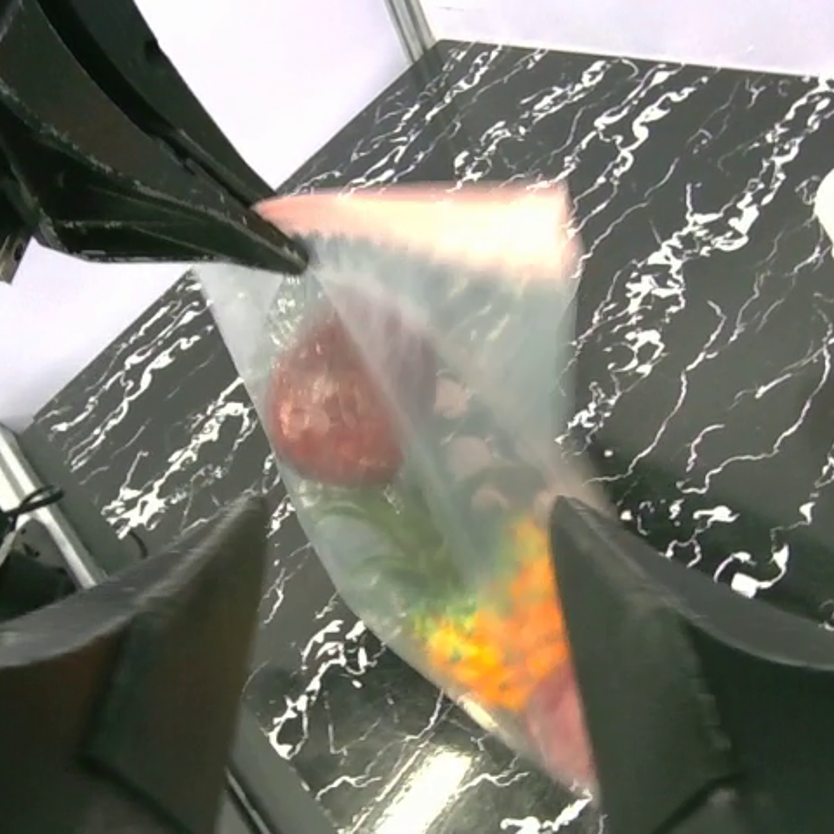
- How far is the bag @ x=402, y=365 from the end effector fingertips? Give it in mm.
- 100 mm.
